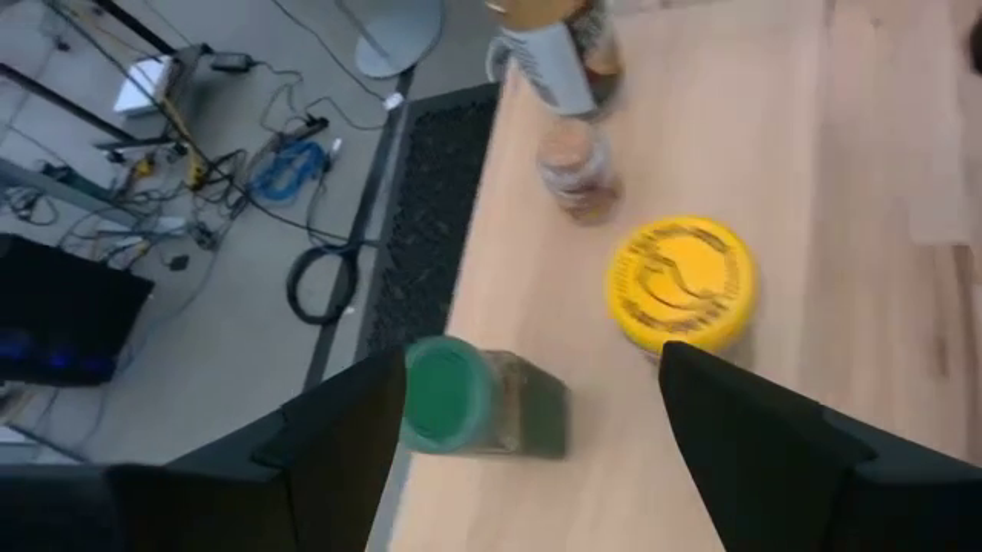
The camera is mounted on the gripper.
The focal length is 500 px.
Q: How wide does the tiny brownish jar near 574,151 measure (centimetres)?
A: Somewhere near 3.7 cm.
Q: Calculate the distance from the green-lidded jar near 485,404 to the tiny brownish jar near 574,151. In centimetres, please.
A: ~14.5 cm
